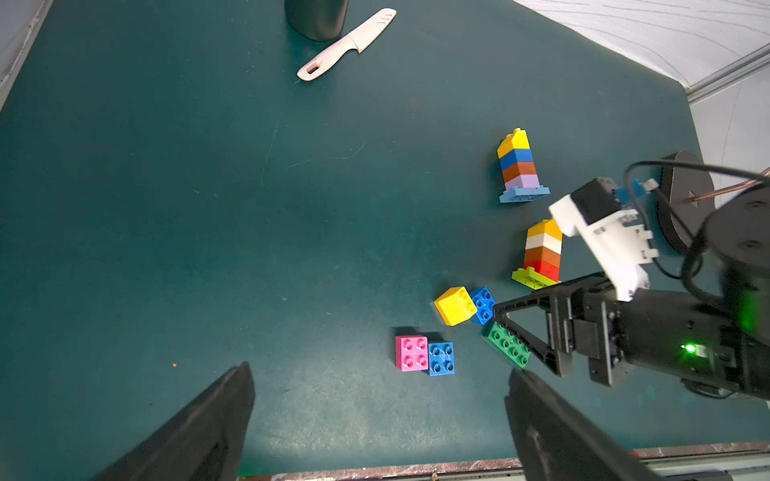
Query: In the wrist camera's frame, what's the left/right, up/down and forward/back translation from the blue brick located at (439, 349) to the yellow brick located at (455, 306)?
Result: Right by 0.8 in, up by 1.7 in, forward by 0.3 in.
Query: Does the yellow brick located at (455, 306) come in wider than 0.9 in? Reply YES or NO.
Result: YES.
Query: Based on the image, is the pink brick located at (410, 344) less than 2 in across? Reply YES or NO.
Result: YES.
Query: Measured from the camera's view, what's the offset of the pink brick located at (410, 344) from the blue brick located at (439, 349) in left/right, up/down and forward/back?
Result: Left by 1.3 in, up by 0.3 in, back by 0.4 in.
